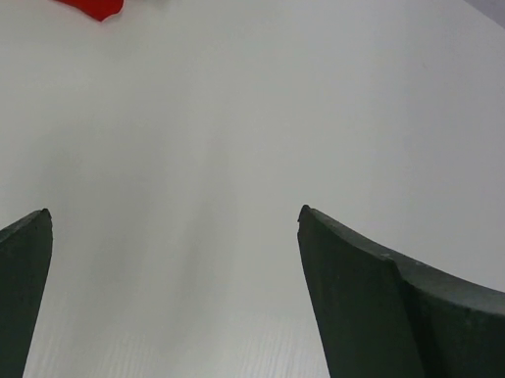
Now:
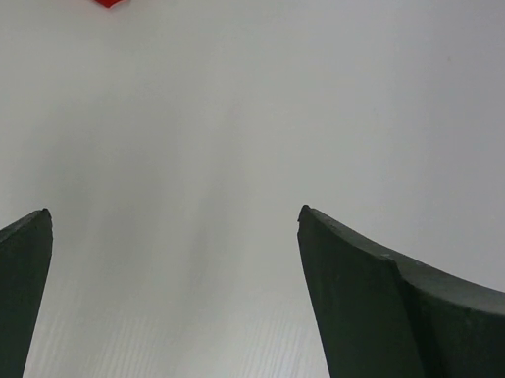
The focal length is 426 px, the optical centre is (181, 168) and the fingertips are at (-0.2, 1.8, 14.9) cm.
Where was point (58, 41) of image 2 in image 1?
[52, 53]
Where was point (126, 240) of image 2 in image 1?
[121, 246]
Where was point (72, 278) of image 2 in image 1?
[68, 284]
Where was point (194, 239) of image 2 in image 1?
[189, 243]
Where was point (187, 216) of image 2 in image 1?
[181, 221]
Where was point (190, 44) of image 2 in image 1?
[179, 54]
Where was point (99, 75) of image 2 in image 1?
[92, 85]
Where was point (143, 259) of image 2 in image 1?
[138, 264]
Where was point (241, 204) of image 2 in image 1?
[235, 207]
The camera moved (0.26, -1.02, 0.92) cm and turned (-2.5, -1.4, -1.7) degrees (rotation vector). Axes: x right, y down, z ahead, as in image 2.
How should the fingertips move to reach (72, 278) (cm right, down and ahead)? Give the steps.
In image 1: (68, 284)
Lens distortion: small
Without the rotation = (68, 284) rotated by (2.5, 1.4, 1.7) degrees = (77, 260)
Disparity in y = 260 - 278 = -18 px
Pixels from centre = 260 - 168 = 92 px
Depth = (focal length * move down - pixels from centre * move ahead) / disparity = (426 * (-1.02) - 92 * 0.92) / (-18) = (-434.52 - 84.64) / (-18) = -519.16 / (-18) = 28.8 cm
Right of the camera = (x - centre x) * depth / focal length = (72 - 181) * 28.8 / 426 = -7.4 cm
Down from the camera = (y - centre y) * depth / focal length = (278 - 168) * 28.8 / 426 = 7.4 cm
From the fingertips = (right, down, depth) - fingertips = (-7.4, 7.4, 28.8) - (-0.2, 1.8, 14.9) = (-7.2, 5.6, 13.9) cm
Between the fingers? no
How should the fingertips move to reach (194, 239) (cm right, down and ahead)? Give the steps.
In image 1: (189, 243)
Lens distortion: small
Without the rotation = (189, 243) rotated by (2.5, 1.4, 1.7) degrees = (197, 224)
Disparity in y = 224 - 239 = -15 px
Pixels from centre = 224 - 168 = 56 px
Depth = (focal length * move down - pixels from centre * move ahead) / disparity = (426 * (-1.02) - 56 * 0.92) / (-15) = (-434.52 - 51.52) / (-15) = -486.04 / (-15) = 32.4 cm
Right of the camera = (x - centre x) * depth / focal length = (194 - 181) * 32.4 / 426 = 1.0 cm
Down from the camera = (y - centre y) * depth / focal length = (239 - 168) * 32.4 / 426 = 5.4 cm
From the fingertips = (right, down, depth) - fingertips = (1.0, 5.4, 32.4) - (-0.2, 1.8, 14.9) = (1.2, 3.6, 17.5) cm
Between the fingers? no
